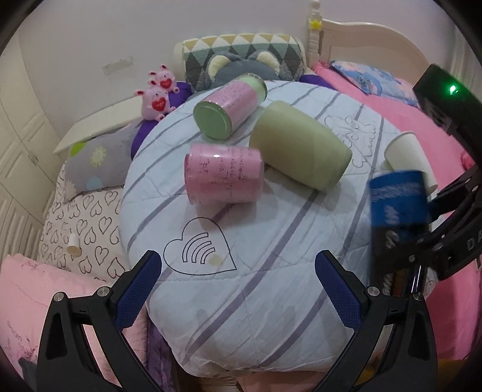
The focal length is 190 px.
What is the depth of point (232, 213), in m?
0.195
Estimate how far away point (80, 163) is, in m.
0.755
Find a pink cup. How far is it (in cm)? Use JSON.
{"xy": [218, 173], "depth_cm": 16.0}
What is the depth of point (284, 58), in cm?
79.8
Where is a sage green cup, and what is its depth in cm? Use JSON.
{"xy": [293, 143], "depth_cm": 17.7}
